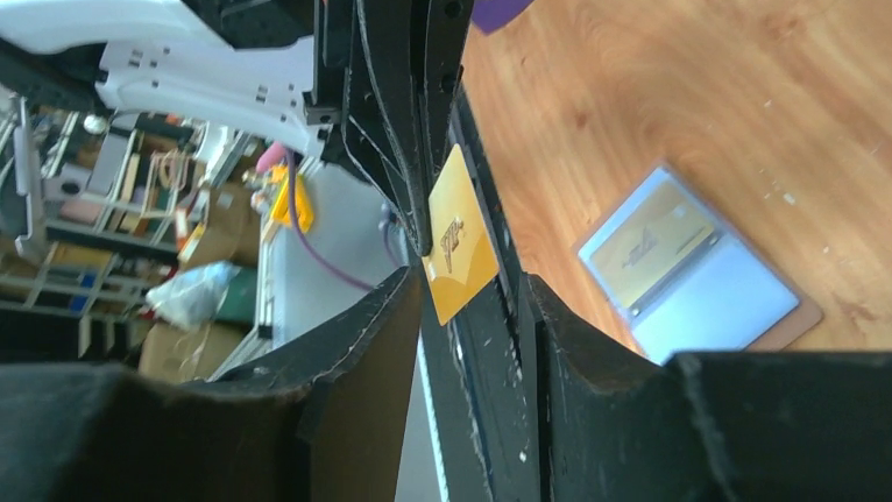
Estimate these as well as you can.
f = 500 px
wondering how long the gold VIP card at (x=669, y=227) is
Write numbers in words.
three inches
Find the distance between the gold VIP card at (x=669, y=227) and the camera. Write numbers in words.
fourteen inches
